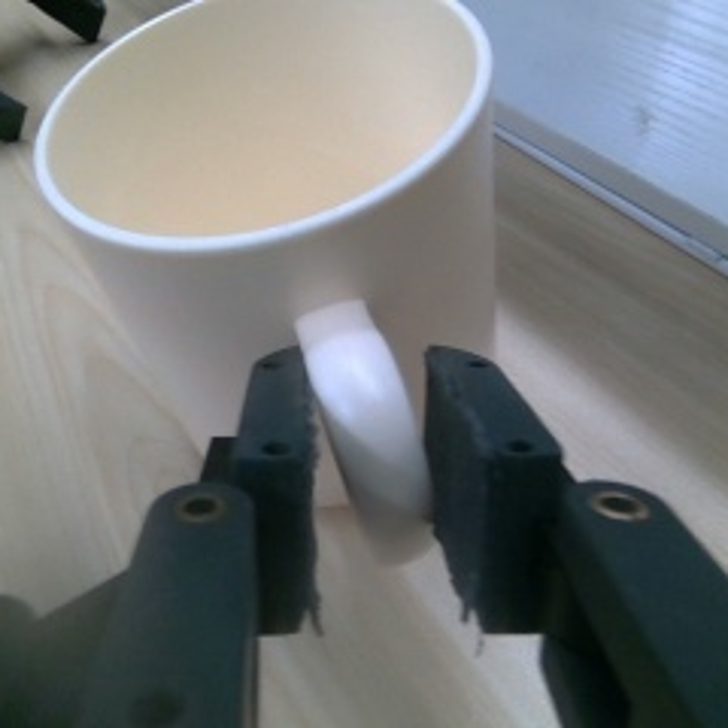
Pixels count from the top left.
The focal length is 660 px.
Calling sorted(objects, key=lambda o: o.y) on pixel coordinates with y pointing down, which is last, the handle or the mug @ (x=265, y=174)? The handle
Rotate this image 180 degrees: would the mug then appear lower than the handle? Yes
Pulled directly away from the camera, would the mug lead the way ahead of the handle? Yes
